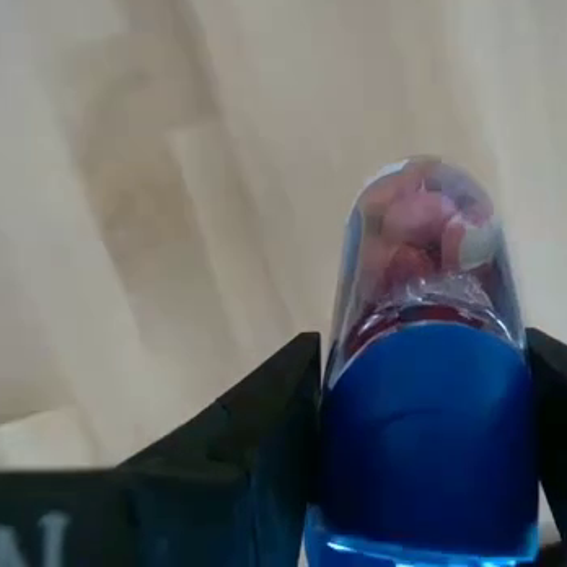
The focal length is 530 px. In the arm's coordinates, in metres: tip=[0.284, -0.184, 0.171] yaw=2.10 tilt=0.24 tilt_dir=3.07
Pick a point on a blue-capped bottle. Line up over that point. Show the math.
Blue-capped bottle: pixel (426, 491)
Spot straight below the gripper: (412, 363)
Error right in the image ≈ -0.005 m, ignoring height (the point only appears right of the landing spot because of the viewpoint)
Error up in the image ≈ -0.009 m
Image right, in the arm's axes = (cos(yaw), sin(yaw)) = (cos(2.10), sin(2.10)) = (-0.505, 0.863)
Image up, in the arm's axes = (-sin(yaw), cos(yaw)) = (-0.863, -0.505)
Move = error right × image right + error up × image up = -0.005 × (-0.505, 0.863) + (-0.009) × (-0.863, -0.505) = (0.010, 0.000) m
New position = tip + move = (0.284, -0.184) + (0.010, 0.000) = (0.294, -0.184) m
Distance to move = √(0.010² + 0.000²) = 0.010 m
Lined up already (within 0.02 m)? 0.010 < 0.02, so yes
